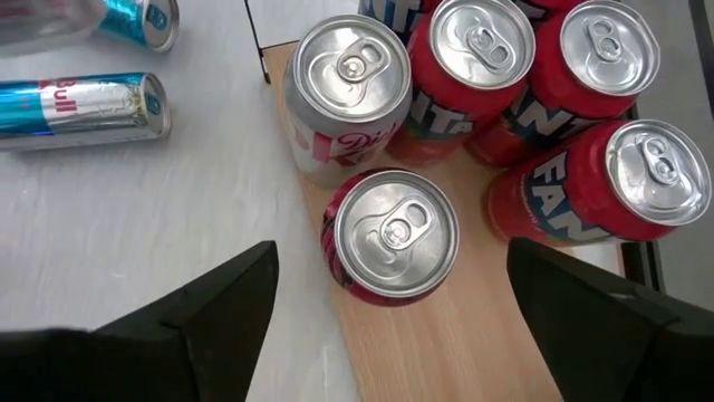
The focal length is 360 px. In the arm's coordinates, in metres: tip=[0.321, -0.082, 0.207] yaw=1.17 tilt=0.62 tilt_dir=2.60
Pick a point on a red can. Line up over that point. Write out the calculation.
Red can: pixel (389, 237)
Spot straight below the gripper: (370, 271)
Offset right in the image ≈ 0.008 m
Offset up in the image ≈ 0.014 m
Image right, in the arm's axes = (cos(yaw), sin(yaw)) = (cos(1.17), sin(1.17)) = (0.390, 0.921)
Image up, in the arm's axes = (-sin(yaw), cos(yaw)) = (-0.921, 0.390)
Move = offset right × image right + offset up × image up = 0.008 × (0.390, 0.921) + 0.014 × (-0.921, 0.390) = (-0.010, 0.013) m
New position = tip + move = (0.321, -0.082) + (-0.010, 0.013) = (0.311, -0.069) m
Length of the move = √((-0.010)² + 0.013²) = 0.016 m
Lined up to begin with (within 0.02 m)? 0.016 < 0.02, so yes
